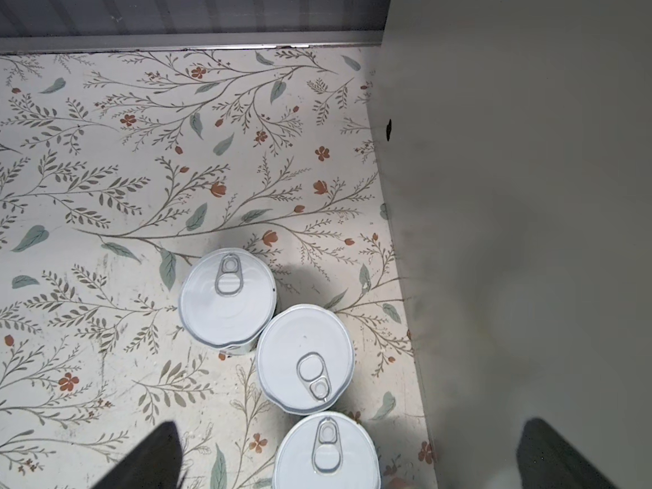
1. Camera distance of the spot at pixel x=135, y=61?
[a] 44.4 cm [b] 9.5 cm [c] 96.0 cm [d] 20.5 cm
a
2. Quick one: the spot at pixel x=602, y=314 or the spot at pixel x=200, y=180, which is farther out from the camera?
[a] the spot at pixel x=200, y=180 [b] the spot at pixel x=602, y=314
a
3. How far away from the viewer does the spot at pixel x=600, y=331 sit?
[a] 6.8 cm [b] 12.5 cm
b
